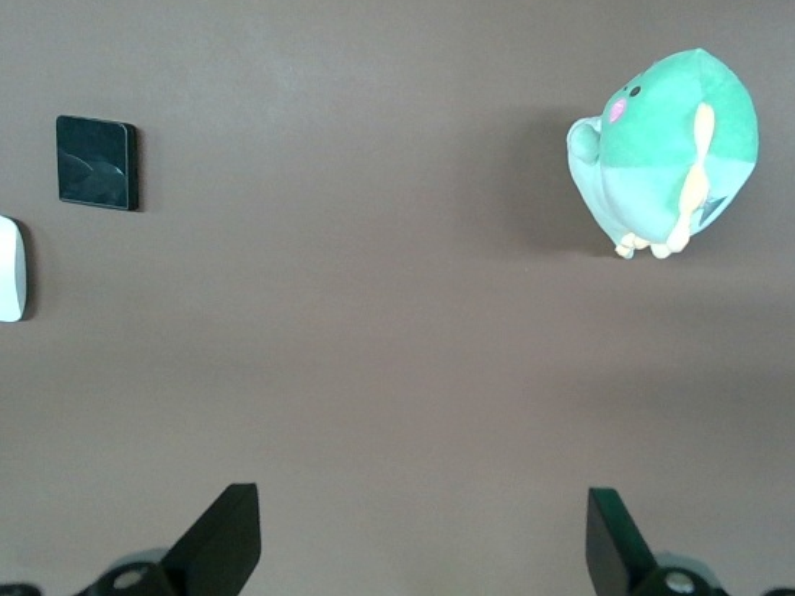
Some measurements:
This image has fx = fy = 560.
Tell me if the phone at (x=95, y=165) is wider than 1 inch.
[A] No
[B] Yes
B
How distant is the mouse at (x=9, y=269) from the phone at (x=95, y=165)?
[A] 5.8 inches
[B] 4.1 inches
A
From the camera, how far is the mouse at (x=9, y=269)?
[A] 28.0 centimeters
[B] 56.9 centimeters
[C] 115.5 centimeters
B
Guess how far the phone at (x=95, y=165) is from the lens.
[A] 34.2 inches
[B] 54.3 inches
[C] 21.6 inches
C
